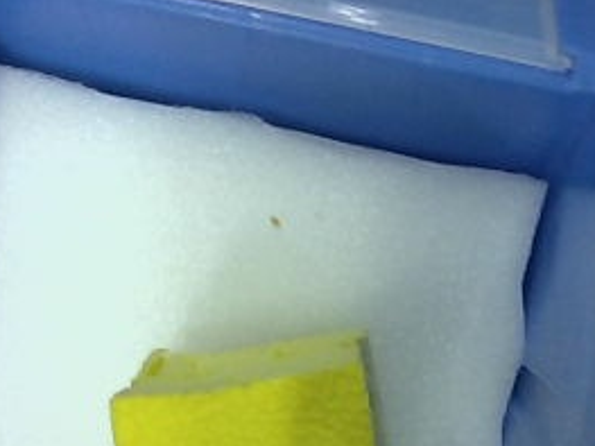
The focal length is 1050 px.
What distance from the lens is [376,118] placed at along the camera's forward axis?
0.922 feet

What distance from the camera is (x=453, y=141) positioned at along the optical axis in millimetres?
283

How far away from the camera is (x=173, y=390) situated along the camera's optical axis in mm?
241

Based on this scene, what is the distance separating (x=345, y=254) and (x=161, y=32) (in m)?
0.077

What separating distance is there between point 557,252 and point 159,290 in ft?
0.363

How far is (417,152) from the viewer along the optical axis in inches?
11.52

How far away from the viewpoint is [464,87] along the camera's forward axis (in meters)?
0.256

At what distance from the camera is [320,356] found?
25.3 cm

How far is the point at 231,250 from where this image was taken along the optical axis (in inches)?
11.59

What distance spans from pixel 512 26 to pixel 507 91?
0.053 ft

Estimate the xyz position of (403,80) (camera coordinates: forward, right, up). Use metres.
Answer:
(0.261, 0.027, 0.036)

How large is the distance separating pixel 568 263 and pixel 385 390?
7.0 centimetres

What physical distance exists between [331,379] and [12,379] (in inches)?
4.36

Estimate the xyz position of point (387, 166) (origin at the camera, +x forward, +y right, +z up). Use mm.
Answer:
(290, 25, 16)

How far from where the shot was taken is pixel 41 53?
11.43 inches

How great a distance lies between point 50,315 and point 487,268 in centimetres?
12.3

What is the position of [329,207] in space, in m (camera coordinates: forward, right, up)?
(0.292, 0.009, 0.004)

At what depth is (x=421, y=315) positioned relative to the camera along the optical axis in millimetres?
289
